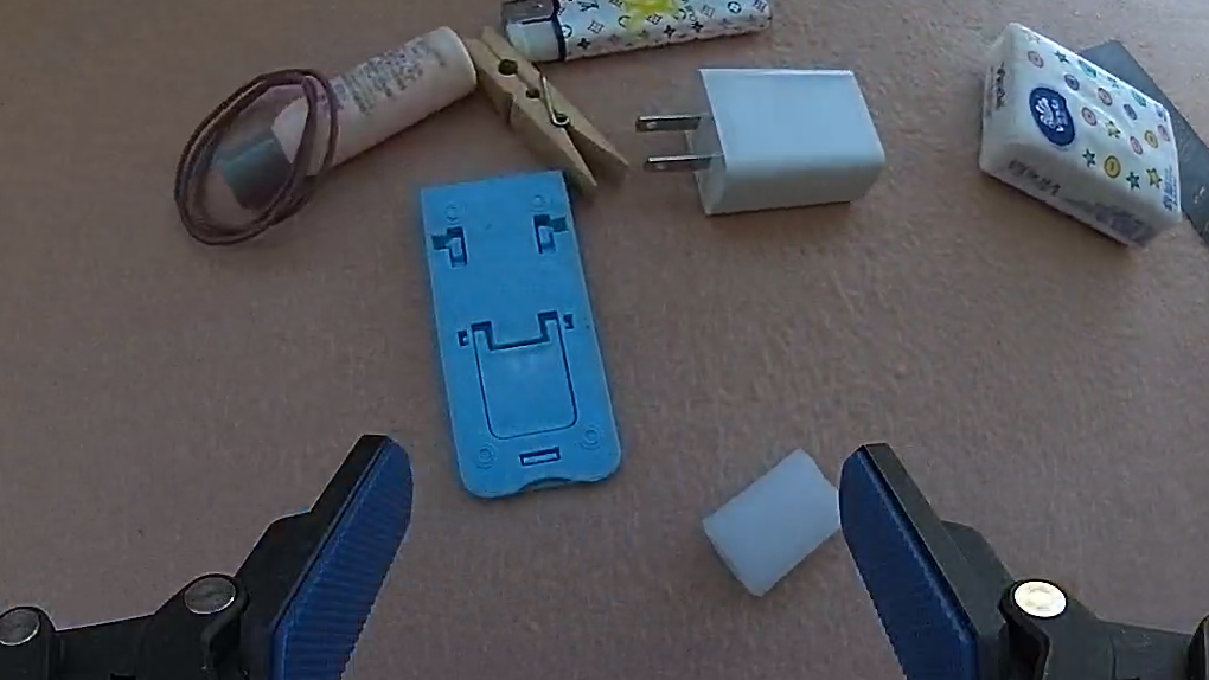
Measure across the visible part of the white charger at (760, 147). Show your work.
Actual size ≈ 3.8 cm
Endpoints: (753, 69), (767, 209)
Apparent size = √((767 − 753)² + (209 − 69)²) = 141 px
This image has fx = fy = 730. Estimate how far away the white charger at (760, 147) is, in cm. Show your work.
Depth = focal length × actual size / apparent size = 730 × 3.8 / 141 = 19.7 cm
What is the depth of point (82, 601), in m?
0.127
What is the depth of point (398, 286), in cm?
17.4
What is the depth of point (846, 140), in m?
0.185
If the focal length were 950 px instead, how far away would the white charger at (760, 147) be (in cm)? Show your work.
Depth = focal length × actual size / apparent size = 950 × 3.8 / 141 = 25.6 cm
